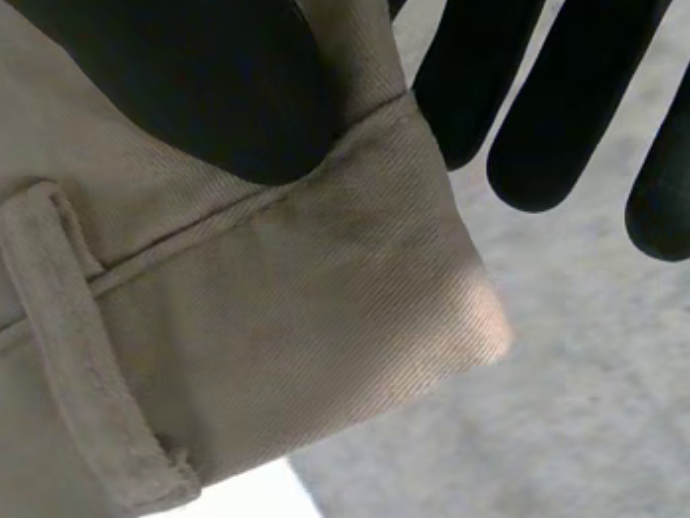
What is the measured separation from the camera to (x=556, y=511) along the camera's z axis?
0.642 metres

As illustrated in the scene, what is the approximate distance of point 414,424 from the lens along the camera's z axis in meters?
0.682

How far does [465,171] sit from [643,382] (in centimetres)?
22.9

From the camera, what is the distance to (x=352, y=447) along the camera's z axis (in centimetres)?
70.3

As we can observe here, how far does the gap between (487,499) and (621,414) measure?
137 mm

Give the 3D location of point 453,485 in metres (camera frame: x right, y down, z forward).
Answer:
(0.095, 0.195, 0.672)

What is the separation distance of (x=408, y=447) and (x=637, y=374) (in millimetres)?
207

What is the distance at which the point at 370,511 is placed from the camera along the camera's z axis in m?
0.699

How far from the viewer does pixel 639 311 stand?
61.1 centimetres

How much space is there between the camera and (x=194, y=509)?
583mm

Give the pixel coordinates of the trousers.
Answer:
(6, 321)

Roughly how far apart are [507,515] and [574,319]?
178mm

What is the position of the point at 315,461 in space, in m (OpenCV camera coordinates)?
(-0.025, 0.182, 0.715)

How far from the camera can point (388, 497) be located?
693 millimetres

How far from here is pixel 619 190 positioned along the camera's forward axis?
0.611m
